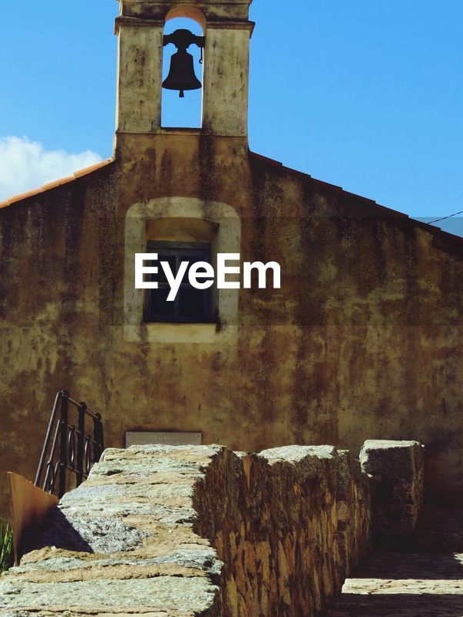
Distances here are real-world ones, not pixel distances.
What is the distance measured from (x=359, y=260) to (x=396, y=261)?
16.6 inches

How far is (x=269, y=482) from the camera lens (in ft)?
19.0

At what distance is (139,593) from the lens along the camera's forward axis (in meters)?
3.21

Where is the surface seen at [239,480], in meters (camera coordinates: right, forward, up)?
(0.03, 5.19, -0.70)

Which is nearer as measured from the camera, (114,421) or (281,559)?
(281,559)

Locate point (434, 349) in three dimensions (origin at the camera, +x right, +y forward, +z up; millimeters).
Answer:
(2286, 14242, -460)

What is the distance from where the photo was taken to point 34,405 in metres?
13.9

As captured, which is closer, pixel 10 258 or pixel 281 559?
pixel 281 559

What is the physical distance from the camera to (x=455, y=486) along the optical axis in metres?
14.0

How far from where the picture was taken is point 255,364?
14157mm

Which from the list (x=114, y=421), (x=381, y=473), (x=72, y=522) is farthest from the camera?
(x=114, y=421)

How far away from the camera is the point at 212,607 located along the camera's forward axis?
312 cm

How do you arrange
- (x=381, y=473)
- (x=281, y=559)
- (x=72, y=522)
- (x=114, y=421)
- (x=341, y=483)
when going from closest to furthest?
(x=72, y=522) < (x=281, y=559) < (x=341, y=483) < (x=381, y=473) < (x=114, y=421)

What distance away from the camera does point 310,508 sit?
22.7 ft

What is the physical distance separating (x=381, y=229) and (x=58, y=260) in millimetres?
3667

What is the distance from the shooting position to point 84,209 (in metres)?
14.2

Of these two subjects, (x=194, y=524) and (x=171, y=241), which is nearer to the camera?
(x=194, y=524)

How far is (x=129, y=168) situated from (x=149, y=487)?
33.3 ft

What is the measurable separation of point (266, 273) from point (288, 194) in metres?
0.95

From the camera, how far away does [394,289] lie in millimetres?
14284

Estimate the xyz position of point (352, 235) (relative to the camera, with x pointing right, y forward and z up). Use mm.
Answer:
(1371, 14359, 835)

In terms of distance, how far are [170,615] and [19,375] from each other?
36.8ft

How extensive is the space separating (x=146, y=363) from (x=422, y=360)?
309cm
